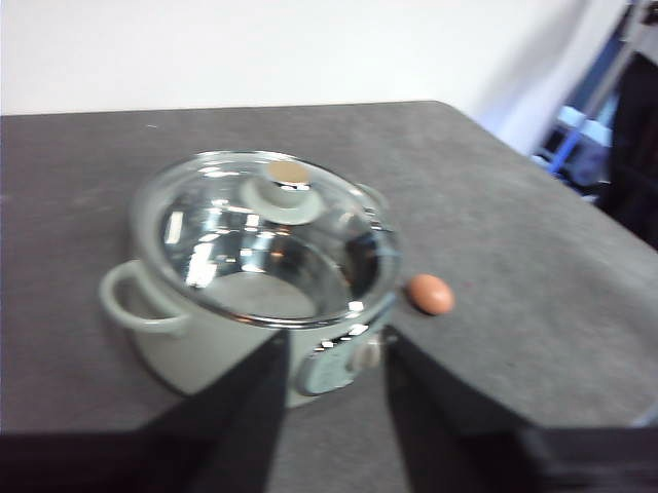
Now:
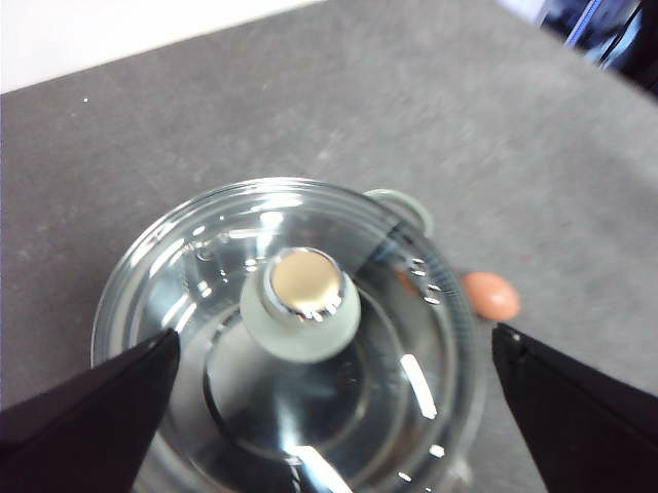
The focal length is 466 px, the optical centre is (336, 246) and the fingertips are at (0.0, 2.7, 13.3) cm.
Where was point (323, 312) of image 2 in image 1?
[294, 187]
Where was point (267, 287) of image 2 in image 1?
[263, 171]
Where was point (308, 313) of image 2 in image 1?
[286, 185]
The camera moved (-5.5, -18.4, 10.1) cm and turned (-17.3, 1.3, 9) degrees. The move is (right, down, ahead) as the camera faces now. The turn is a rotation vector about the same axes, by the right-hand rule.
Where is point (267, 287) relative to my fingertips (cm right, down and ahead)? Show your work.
In image 1: (263, 171)
Lens distortion: small
Corrected for the turn = (263, 171) rotated by (17.3, -1.3, -9) degrees = (221, 29)
Disparity in y = 29 - 287 = -258 px
Pixels from centre = 29 - 246 = -217 px
Depth = (focal length * move down - pixels from centre * move ahead) / disparity = (466 * (-18.4) - (-217) * 10.1) / (-258) = (-8574.4 - (-2191.7)) / (-258) = -6382.7 / (-258) = 24.7 cm
Right of the camera = (x - centre x) * depth / focal length = (267 - 336) * 24.7 / 466 = -3.7 cm
Down from the camera = (y - centre y) * depth / focal length = (287 - 246) * 24.7 / 466 = 2.2 cm
Offset = (right, down, depth) - fingertips = (-3.7, 2.2, 24.7) - (0.0, 2.7, 13.3) = (-3.7, -0.5, 11.4) cm
Between the fingers? no
